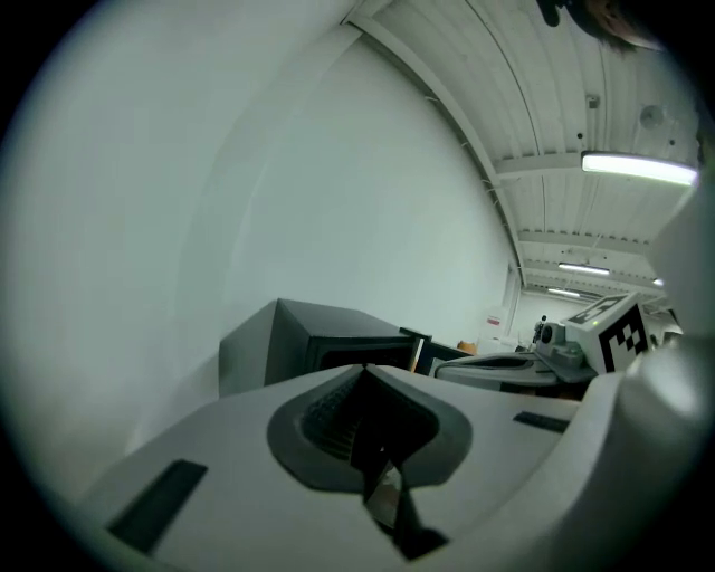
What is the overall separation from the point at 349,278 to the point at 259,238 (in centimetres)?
39.3

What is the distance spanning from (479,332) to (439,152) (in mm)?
2313

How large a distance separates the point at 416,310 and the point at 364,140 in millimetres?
1016

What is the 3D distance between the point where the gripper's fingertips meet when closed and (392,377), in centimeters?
2.3

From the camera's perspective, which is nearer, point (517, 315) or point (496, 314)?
point (496, 314)

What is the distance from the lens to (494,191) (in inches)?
66.65

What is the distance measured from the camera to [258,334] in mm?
548

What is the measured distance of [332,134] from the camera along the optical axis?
0.579 meters

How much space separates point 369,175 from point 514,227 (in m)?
2.939

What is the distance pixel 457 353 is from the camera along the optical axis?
423 millimetres

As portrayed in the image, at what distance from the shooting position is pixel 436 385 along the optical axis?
0.250ft

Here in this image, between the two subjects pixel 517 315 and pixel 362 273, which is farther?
pixel 517 315

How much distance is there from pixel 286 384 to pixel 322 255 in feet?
2.003

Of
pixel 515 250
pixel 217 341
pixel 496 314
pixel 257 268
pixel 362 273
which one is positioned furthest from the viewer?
pixel 515 250

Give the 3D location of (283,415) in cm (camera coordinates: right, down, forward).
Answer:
(-3.0, 5.1, 5.2)

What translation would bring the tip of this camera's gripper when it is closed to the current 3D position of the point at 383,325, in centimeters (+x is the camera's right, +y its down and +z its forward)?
(7.1, 9.5, 46.2)

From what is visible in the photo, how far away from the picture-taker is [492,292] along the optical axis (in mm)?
2203

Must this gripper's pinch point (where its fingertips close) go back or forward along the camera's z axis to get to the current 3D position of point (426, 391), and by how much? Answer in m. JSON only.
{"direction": "back", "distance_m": 0.039}

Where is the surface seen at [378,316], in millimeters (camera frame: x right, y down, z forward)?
(90, 179, 879)

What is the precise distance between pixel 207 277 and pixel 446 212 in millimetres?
1417

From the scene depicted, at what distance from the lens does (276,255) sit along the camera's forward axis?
551mm

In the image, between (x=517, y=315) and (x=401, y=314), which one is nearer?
(x=401, y=314)

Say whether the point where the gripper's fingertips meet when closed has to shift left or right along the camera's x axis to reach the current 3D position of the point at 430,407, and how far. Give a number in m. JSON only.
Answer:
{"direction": "right", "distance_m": 0.021}

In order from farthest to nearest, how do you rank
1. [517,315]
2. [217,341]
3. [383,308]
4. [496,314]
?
[517,315] > [496,314] > [383,308] > [217,341]

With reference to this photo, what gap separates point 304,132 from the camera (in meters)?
0.512

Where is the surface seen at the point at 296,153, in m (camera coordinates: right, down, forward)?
(-0.240, -0.483, 0.517)

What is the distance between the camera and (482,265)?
1753 mm
